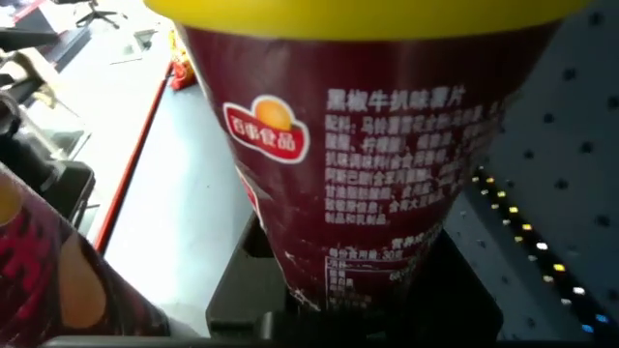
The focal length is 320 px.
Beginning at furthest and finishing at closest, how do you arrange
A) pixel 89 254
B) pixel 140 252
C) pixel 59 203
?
pixel 59 203 → pixel 140 252 → pixel 89 254

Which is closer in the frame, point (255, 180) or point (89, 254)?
point (255, 180)

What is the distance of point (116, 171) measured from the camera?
0.310 metres

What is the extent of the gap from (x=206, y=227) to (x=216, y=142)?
4.28 inches

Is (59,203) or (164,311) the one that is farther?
(59,203)

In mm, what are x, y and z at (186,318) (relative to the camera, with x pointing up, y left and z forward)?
(-96, 81, 208)

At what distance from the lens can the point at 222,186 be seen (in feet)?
0.950

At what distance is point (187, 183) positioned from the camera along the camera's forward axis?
0.296 m

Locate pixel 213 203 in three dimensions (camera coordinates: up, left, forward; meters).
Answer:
(-0.026, 0.084, 0.276)

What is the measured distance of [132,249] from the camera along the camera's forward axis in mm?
248

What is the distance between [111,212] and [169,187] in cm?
5.2

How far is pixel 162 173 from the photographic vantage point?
1.006 feet

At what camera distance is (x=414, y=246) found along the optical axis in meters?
0.060

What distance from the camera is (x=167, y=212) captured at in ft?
0.894

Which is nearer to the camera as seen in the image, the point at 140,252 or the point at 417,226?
the point at 417,226

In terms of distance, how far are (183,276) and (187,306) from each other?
24mm

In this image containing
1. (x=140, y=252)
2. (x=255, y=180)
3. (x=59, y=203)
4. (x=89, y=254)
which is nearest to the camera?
(x=255, y=180)

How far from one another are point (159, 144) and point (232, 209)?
13.2 cm

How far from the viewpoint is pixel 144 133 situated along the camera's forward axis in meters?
0.352

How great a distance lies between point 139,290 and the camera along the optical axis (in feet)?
0.735

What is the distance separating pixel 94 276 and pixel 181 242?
8.4 centimetres

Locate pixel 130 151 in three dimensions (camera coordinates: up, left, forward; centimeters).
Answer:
(2.4, 18.8, 33.2)

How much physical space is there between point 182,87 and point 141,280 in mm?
273
